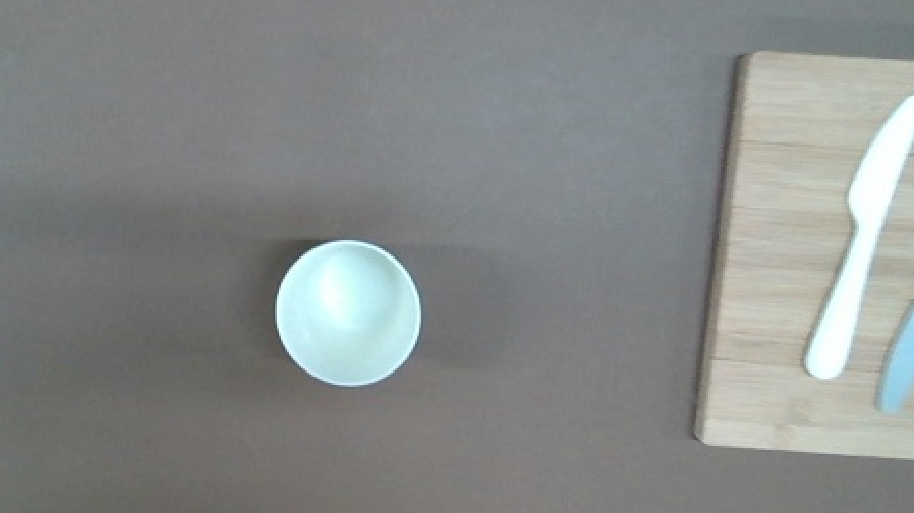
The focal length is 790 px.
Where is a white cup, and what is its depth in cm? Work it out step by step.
Pixel: (347, 298)
Endpoints: (275, 313), (420, 313)
Apparent span = 420 - 275 = 145 px
Physical span: about 8.0 cm
Depth = focal length * physical span / apparent span = 790 * 8.0 / 145 = 43.6 cm
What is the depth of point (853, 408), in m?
0.48
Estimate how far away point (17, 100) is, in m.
0.48
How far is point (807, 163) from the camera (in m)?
0.46
